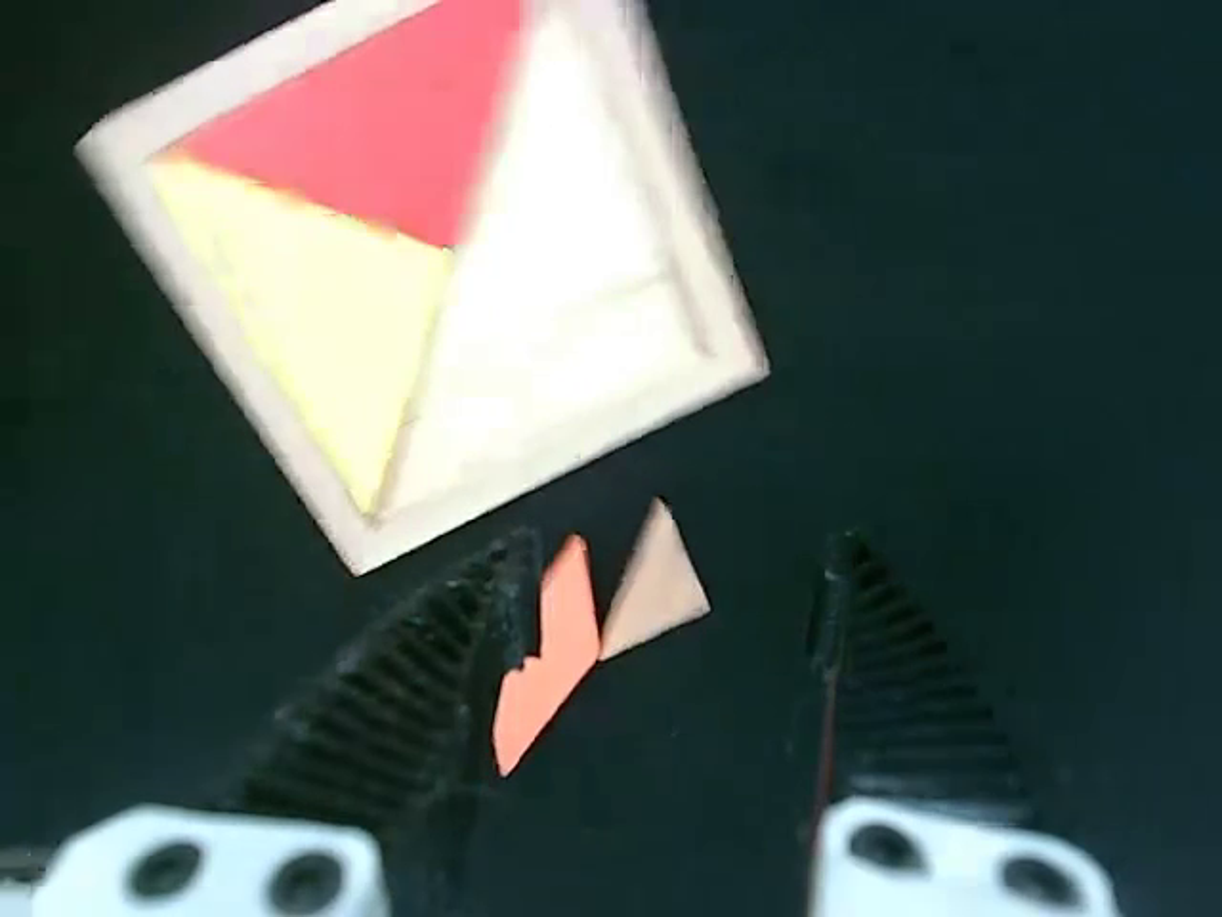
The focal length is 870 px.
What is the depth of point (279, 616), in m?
0.24
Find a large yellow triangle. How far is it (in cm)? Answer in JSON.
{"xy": [333, 295], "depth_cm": 21.4}
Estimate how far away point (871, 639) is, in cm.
10.4
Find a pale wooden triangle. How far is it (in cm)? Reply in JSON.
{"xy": [659, 597], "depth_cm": 24.9}
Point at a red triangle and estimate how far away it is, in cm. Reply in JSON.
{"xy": [375, 134], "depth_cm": 20.4}
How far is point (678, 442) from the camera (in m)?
0.24
